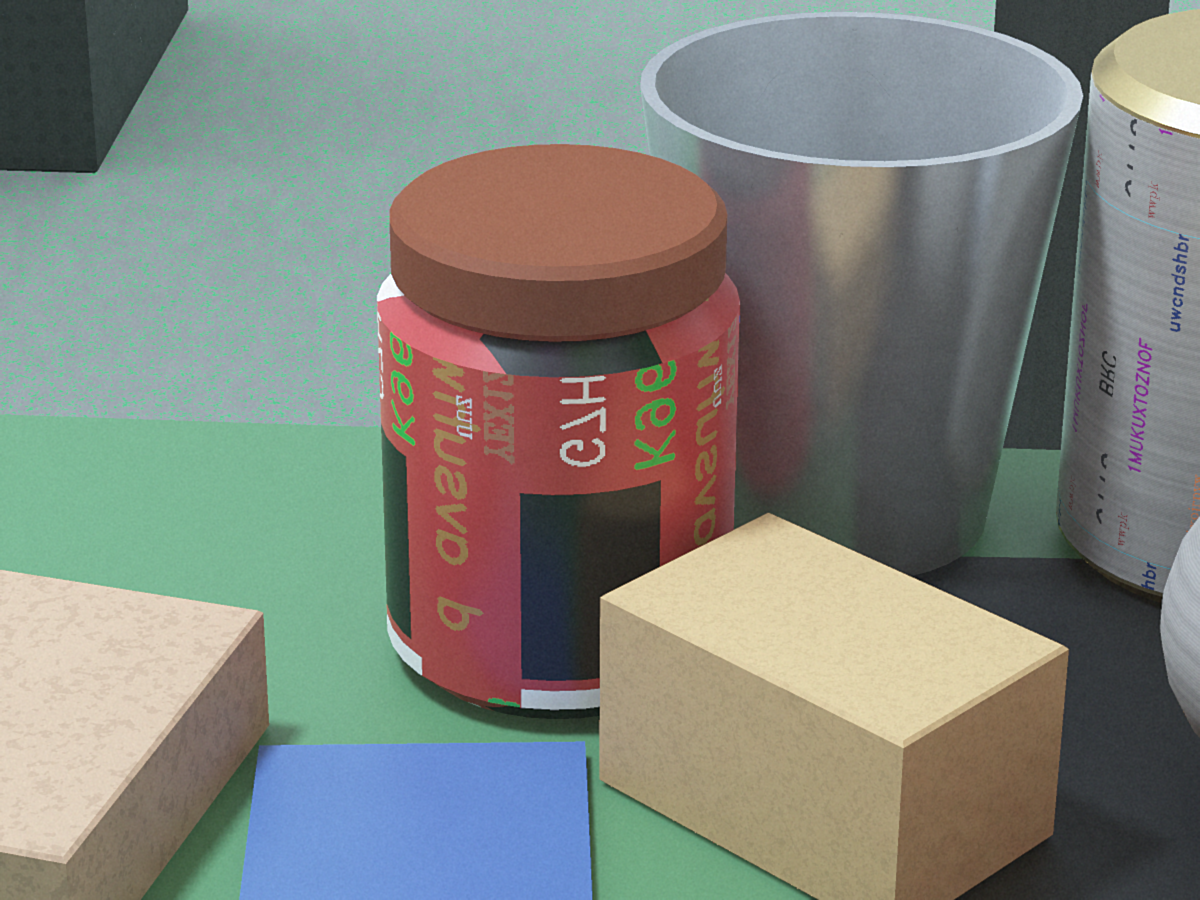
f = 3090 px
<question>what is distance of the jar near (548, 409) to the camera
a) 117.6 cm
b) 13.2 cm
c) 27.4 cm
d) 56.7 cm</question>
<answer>d</answer>
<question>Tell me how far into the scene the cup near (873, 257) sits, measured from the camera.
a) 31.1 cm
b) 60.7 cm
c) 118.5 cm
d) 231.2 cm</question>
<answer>b</answer>
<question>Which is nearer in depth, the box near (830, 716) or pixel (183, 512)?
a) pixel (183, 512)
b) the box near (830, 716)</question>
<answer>b</answer>
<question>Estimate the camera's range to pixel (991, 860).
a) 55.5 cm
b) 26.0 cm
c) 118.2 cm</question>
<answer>a</answer>
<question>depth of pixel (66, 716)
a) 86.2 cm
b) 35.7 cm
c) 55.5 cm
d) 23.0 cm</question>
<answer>c</answer>
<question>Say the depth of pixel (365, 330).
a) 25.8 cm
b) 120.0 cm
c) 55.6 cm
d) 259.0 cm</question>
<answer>d</answer>
